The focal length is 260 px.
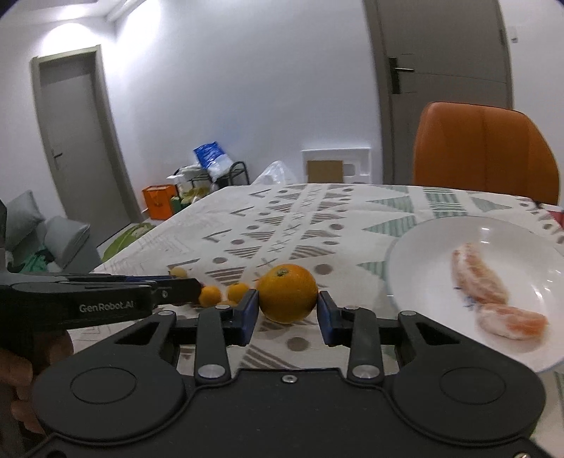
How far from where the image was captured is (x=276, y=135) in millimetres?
1722

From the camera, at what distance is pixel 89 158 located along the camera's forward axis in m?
1.906

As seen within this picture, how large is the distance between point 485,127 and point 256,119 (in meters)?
1.504

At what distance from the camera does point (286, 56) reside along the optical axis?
4.638 ft

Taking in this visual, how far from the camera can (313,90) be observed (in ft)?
4.845

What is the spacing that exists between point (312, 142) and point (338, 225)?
1.434 meters

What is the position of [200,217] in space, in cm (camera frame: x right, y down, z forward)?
(-16.3, -2.9, 46.1)

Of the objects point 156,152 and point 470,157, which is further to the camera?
point 156,152

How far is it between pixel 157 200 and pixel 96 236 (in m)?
0.749

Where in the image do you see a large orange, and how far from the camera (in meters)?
(288,293), 0.127 meters

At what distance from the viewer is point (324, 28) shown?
123.4 cm

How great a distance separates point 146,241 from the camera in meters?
0.404

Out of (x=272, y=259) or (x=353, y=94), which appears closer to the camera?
(x=272, y=259)

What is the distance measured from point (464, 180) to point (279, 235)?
0.531 metres

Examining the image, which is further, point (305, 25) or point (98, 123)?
point (98, 123)

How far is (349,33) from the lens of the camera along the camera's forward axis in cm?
120.4

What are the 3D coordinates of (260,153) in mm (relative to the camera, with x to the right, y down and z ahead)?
(-209, -571, 1832)

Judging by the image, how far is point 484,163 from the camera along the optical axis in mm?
555
